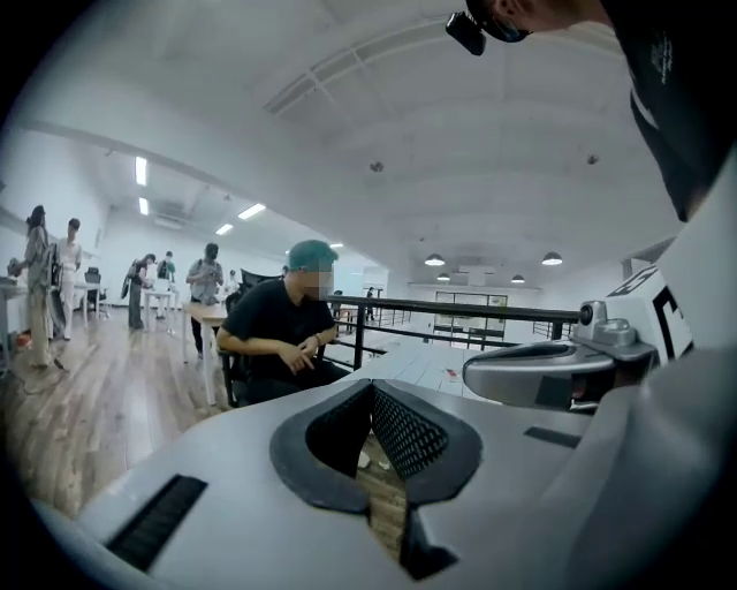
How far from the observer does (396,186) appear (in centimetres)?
342.7

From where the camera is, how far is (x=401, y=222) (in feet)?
15.762

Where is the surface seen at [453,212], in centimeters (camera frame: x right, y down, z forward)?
(216.6, -209.4, 398.9)

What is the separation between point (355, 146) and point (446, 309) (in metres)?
3.101

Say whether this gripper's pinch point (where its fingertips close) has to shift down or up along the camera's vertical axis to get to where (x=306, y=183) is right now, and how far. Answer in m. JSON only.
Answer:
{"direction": "up", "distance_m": 1.792}

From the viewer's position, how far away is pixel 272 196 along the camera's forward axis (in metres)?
1.995

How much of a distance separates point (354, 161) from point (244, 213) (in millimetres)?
2816

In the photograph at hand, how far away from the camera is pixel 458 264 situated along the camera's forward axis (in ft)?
20.566

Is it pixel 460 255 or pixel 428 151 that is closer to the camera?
pixel 428 151

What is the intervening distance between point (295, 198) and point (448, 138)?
8.652 ft

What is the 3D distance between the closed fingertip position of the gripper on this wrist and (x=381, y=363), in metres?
0.566

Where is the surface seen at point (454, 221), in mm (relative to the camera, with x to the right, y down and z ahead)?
(2359, -1995, 4333)

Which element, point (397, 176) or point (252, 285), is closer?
point (252, 285)

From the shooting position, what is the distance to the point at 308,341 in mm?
783

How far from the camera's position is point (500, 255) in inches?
209.37

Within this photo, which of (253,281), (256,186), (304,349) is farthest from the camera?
(256,186)

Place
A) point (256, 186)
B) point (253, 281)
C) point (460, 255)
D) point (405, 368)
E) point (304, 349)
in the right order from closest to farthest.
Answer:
1. point (405, 368)
2. point (304, 349)
3. point (253, 281)
4. point (256, 186)
5. point (460, 255)

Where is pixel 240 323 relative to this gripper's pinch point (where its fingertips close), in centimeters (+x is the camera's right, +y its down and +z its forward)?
(-51.0, 6.2, 47.5)

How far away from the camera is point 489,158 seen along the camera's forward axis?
89.14 inches

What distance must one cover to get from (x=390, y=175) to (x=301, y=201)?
1936 mm

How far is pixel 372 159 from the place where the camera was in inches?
109.01

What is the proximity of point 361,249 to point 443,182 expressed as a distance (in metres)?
2.381

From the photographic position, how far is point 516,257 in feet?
16.667

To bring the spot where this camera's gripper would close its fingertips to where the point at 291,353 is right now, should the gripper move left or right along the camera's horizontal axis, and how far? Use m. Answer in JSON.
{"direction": "left", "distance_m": 0.330}

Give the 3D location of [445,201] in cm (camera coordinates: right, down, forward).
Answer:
(180.6, -220.5, 365.5)

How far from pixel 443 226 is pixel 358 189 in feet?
8.854
